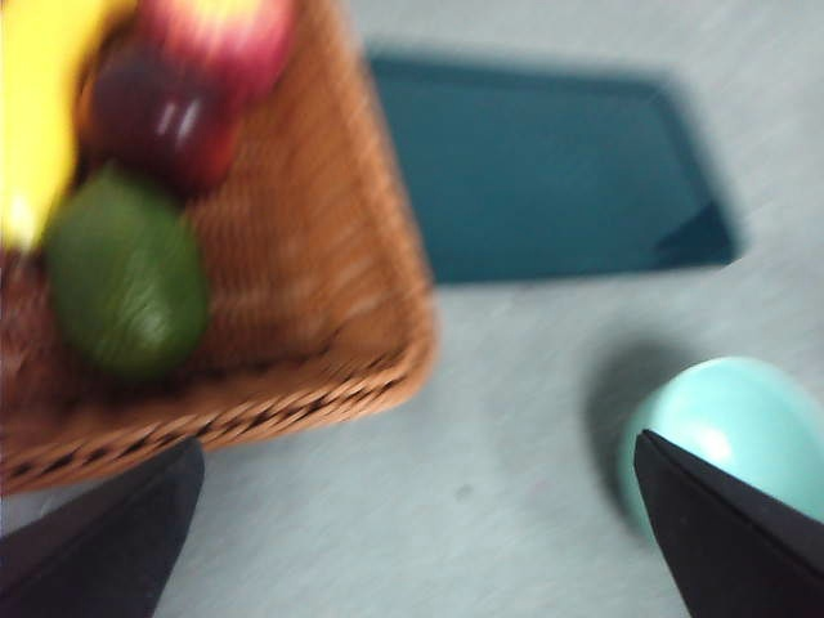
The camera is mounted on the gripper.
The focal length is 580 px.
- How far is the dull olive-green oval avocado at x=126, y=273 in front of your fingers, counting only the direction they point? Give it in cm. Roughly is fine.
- 11 centimeters
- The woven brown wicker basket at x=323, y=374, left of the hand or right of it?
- left
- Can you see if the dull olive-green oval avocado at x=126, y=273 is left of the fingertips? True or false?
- true
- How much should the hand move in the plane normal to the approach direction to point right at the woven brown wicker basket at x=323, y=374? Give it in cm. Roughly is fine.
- 4 centimeters to the left; 4 centimeters down
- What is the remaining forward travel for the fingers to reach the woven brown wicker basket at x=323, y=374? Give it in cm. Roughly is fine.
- 12 centimeters
